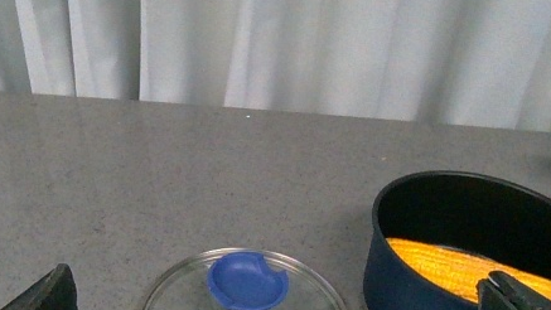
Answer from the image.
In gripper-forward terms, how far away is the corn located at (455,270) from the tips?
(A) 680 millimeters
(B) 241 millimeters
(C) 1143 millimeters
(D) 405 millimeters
(B)
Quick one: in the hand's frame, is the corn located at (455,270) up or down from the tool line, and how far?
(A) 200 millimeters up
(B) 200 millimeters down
(B)
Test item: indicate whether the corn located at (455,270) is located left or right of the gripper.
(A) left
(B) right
(B)
